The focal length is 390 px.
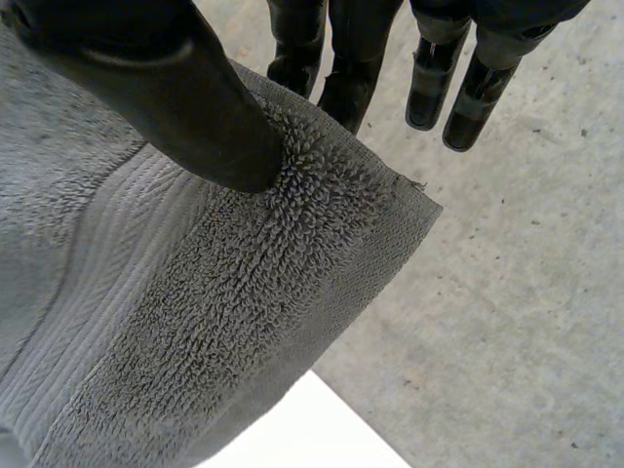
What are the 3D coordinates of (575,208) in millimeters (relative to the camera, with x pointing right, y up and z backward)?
(410, 35, -585)

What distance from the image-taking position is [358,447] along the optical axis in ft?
2.01

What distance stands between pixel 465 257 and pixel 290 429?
0.39 meters

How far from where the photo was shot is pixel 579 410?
0.57m

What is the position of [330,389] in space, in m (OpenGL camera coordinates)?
(0.039, -0.290, -0.700)

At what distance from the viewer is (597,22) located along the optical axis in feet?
1.92

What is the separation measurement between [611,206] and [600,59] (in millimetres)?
225

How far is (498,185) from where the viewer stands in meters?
0.62

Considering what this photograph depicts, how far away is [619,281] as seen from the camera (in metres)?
0.56

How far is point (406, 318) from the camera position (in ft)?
2.20

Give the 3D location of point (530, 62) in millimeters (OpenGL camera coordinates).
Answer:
(360, 272, -617)

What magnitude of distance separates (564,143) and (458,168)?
15.8 cm

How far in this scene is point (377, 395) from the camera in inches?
26.79

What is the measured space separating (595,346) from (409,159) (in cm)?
40.5

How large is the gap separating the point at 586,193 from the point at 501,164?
12.8 cm

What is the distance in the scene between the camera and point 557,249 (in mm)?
591

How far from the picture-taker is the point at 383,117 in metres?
0.70

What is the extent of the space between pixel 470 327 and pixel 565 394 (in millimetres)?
162
